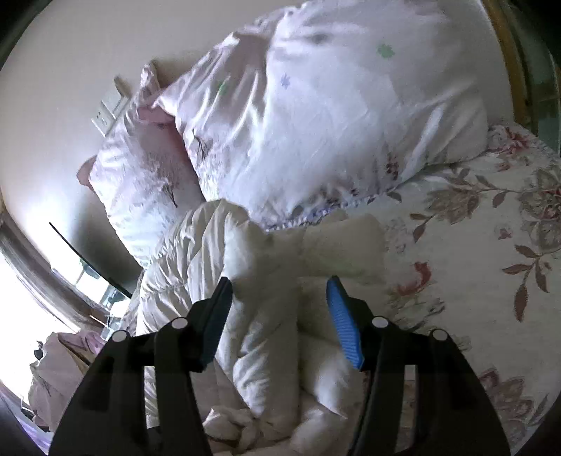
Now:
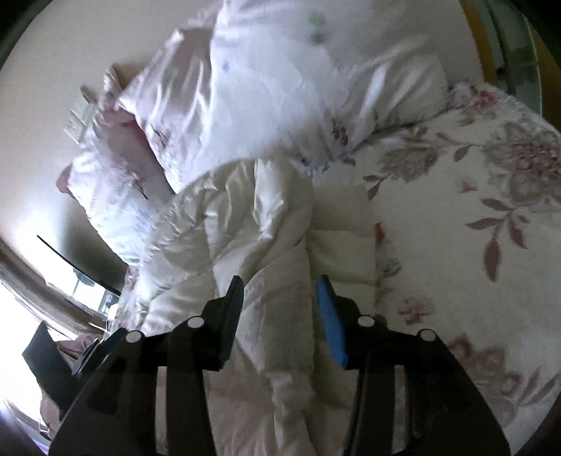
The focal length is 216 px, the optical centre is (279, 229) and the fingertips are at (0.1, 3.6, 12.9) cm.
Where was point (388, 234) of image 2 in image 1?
[433, 274]
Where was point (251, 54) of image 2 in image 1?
[315, 74]
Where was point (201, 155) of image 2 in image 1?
[247, 171]
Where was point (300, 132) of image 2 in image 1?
[356, 162]
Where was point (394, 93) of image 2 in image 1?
[446, 133]
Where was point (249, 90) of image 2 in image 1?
[309, 112]
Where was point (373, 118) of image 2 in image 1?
[425, 156]
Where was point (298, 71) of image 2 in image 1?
[364, 100]
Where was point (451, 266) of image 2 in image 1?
[486, 306]
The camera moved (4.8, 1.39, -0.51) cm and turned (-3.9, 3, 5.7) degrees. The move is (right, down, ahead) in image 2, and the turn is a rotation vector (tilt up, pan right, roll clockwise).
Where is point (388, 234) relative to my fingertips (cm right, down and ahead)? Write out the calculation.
In image 1: (433, 274)
Lens distortion: too large to triangulate
Depth ≈ 19.7 cm
Right of the camera ≈ 10.9 cm
Down from the camera ≈ 0.6 cm
Offset = (right, down, depth) - fingertips = (10.9, 0.6, 19.7) - (0.1, 3.6, 12.9) = (10.8, -3.0, 6.8) cm
Would the fingertips close on that exact spot? no
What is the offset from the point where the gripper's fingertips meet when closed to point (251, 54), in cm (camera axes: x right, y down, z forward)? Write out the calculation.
In image 1: (315, 74)
Lens distortion: too large to triangulate
Depth ≈ 20.0 cm
Right of the camera ≈ -3.5 cm
Down from the camera ≈ -21.5 cm
Offset = (right, down, depth) - fingertips = (-3.5, -21.5, 20.0) - (0.1, 3.6, 12.9) = (-3.6, -25.1, 7.1) cm
Would the fingertips close on that exact spot? no
